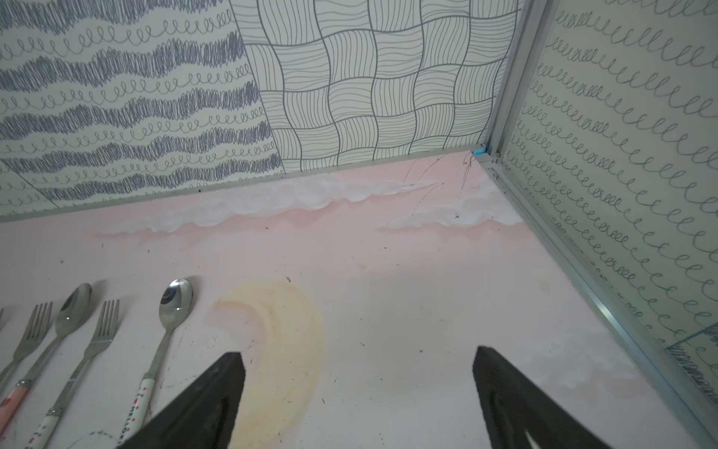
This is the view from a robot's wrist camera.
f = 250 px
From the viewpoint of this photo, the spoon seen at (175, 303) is 27.5 cm away.
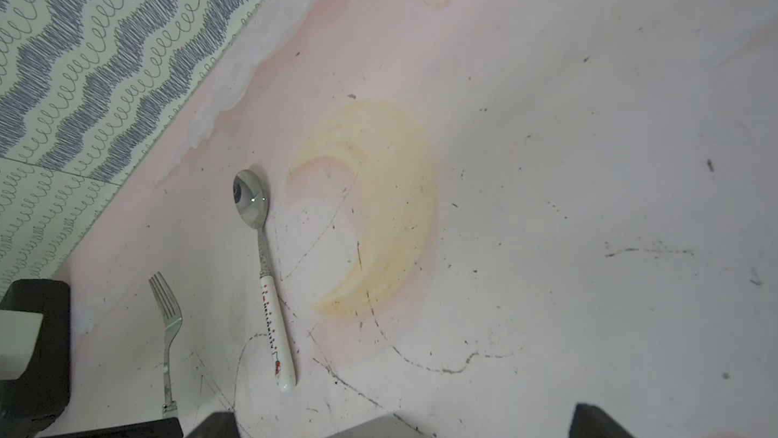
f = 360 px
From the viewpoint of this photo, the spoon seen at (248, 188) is 31.3 cm away.
